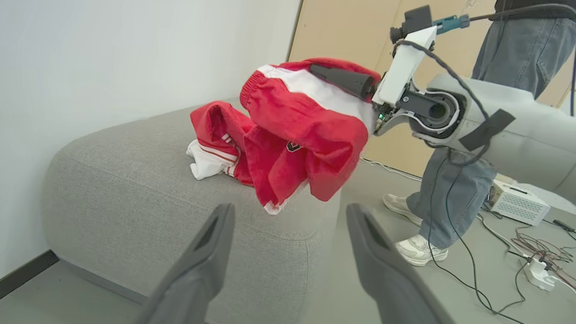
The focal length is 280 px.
Prompt: How much distance lies between the surface at (546, 33) and the surface at (126, 291), point to point?
[A] 2.727 metres
[B] 1.095 metres
[C] 4.303 metres
[D] 1.728 metres
Response: B

Prompt: In this picture, how far from the camera is the surface at (546, 33)?
[A] 0.249 metres
[B] 0.643 metres
[C] 1.033 metres
[D] 0.401 metres
Response: B

Prompt: What's the depth of the surface at (126, 291) in this frame?
[A] 1.087 metres
[B] 0.556 metres
Response: B

Prompt: Along the viewing direction, how far away is the surface at (298, 112)?
[A] 0.297 metres
[B] 0.178 metres
Response: A

